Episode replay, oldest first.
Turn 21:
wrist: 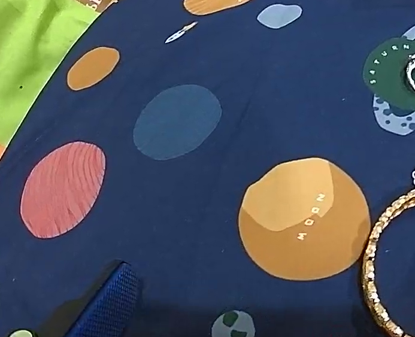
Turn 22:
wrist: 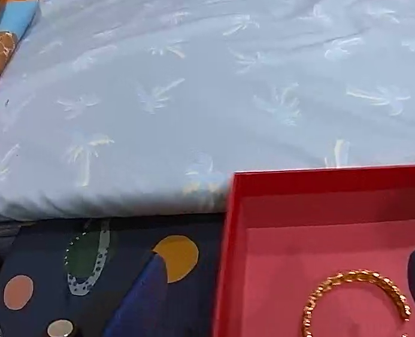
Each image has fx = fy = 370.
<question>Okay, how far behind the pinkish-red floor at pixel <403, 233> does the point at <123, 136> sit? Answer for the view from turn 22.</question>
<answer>7.3 centimeters.</answer>
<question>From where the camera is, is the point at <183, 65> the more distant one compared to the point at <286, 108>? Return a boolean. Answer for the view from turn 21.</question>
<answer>True</answer>
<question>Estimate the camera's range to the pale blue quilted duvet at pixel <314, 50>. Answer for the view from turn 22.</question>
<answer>32.2 centimeters.</answer>
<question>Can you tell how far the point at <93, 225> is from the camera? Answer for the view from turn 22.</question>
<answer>26.9 centimeters.</answer>
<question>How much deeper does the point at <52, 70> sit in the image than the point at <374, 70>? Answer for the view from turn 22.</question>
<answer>9.9 centimeters.</answer>
